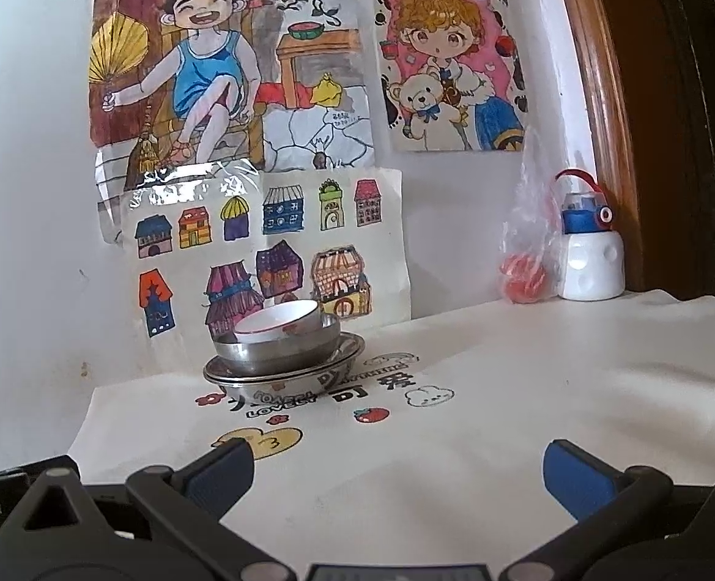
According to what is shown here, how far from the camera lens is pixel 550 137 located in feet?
2.295

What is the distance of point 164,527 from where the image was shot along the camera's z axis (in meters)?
0.064

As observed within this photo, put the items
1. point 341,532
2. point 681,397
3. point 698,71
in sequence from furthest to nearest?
1. point 698,71
2. point 681,397
3. point 341,532

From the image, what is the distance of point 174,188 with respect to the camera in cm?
52.1

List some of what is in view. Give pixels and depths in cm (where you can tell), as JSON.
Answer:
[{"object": "white bottle", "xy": [588, 257], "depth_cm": 57.2}, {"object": "plastic bag", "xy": [525, 251], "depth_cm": 61.3}, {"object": "white bowl", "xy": [277, 319]}, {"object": "steel bowl", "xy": [277, 350], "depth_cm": 39.4}]

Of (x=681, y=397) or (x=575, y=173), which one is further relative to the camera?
(x=575, y=173)

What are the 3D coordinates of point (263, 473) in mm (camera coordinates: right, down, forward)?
(-64, 118, 277)

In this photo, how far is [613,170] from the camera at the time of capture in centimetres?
62.1

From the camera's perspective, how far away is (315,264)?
0.590 m

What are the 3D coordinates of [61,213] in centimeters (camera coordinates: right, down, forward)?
(-37.1, -10.3, 47.4)

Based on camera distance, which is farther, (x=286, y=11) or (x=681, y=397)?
(x=286, y=11)

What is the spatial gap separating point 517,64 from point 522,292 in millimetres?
394

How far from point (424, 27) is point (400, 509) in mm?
654

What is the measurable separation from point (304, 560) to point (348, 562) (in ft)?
0.071

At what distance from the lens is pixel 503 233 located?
65.1 centimetres

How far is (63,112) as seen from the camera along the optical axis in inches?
17.99

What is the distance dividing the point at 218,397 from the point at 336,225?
27.6cm

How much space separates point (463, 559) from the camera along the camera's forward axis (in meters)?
0.171
